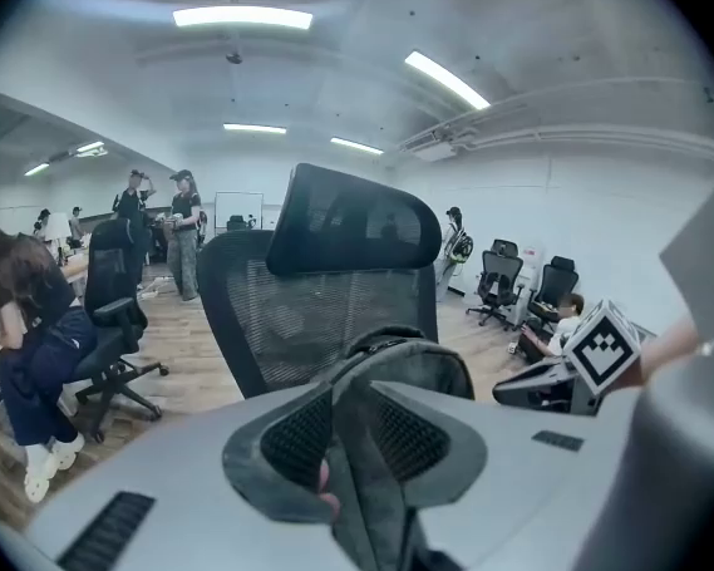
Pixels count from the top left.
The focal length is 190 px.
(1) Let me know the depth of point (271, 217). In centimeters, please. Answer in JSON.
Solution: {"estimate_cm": 483.6}
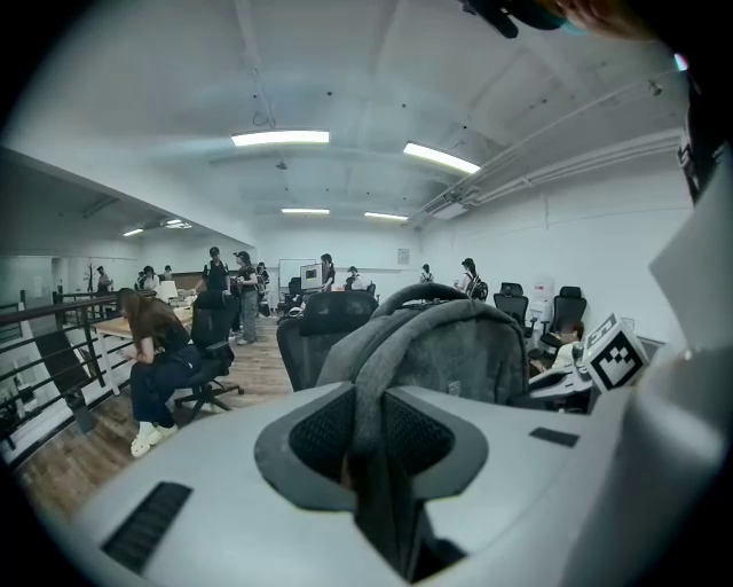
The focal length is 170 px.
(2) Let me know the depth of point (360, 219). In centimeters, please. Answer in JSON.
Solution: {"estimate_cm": 591.3}
